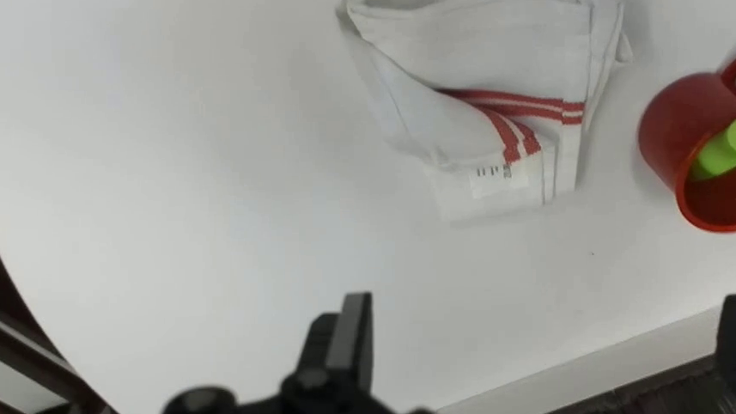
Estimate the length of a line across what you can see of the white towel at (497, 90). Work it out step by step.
True span ≈ 15.3 cm
Edges: (357, 64), (594, 108)
Span in the image = sqrt((594 - 357)^2 + (108 - 64)^2) = 241 px
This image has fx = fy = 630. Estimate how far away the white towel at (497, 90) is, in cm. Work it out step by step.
Depth = focal length * true span / span in the image = 630 * 15.3 / 241 = 40.0 cm
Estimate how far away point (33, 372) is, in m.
0.874
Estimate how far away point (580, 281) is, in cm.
53.2
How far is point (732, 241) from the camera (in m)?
0.525
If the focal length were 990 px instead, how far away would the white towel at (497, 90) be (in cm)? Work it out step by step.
Depth = focal length * true span / span in the image = 990 * 15.3 / 241 = 62.9 cm
